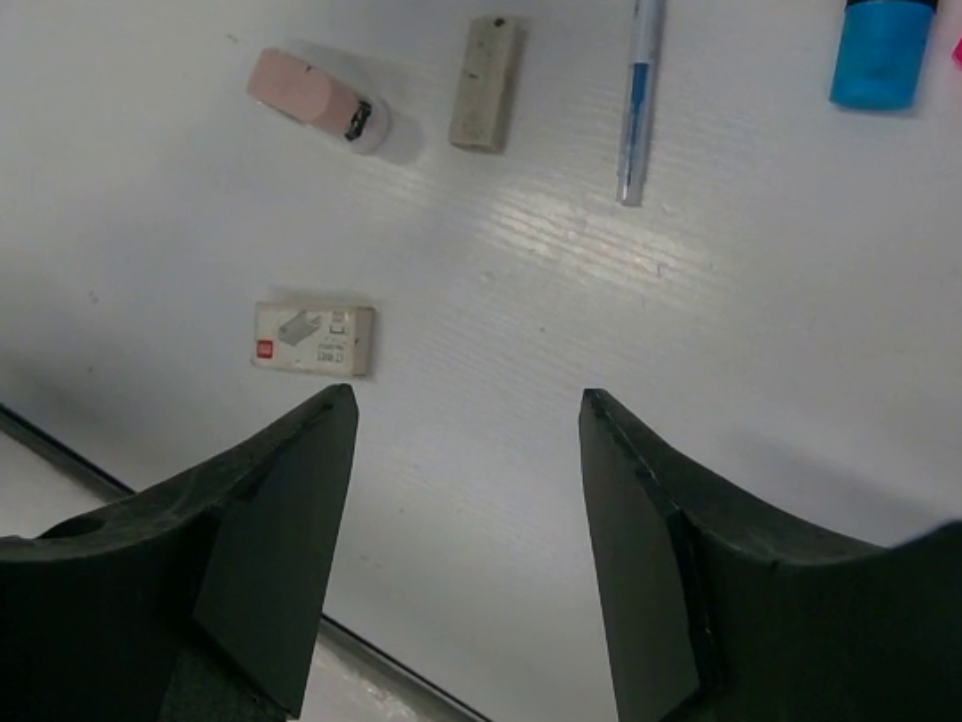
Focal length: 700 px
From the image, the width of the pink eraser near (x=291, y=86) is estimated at 0.9 in.
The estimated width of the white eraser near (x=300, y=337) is 1.1 in.
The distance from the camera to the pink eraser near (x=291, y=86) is 11.6 in.
